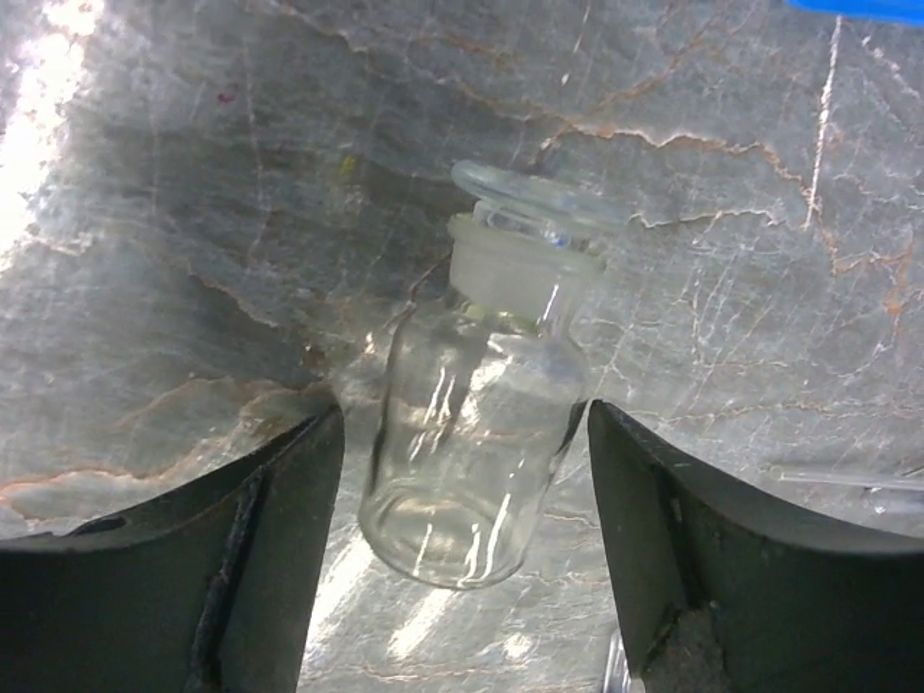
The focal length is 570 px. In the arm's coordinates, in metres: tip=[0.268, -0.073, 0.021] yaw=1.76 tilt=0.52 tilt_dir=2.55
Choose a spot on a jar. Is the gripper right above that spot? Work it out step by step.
Jar: at (485, 383)
Going straight down, the gripper lands at: (463, 419)
Gap right in the picture: about 0.000 m
Gap up in the picture: about 0.018 m
Picture right, in the arm's axes = (cos(yaw), sin(yaw)) = (cos(1.76), sin(1.76)) = (-0.188, 0.982)
Picture up, in the arm's axes = (-sin(yaw), cos(yaw)) = (-0.982, -0.188)
Move = gap right * picture right + gap up * picture up = 0.000 * (-0.188, 0.982) + 0.018 * (-0.982, -0.188) = (-0.018, -0.003) m
New position = tip + move = (0.268, -0.073) + (-0.018, -0.003) = (0.250, -0.076) m
Distance to move = sqrt((-0.018)^2 + (-0.003)^2) = 0.018 m
Lined up (within 0.02 m)? 0.018 < 0.02, so yes
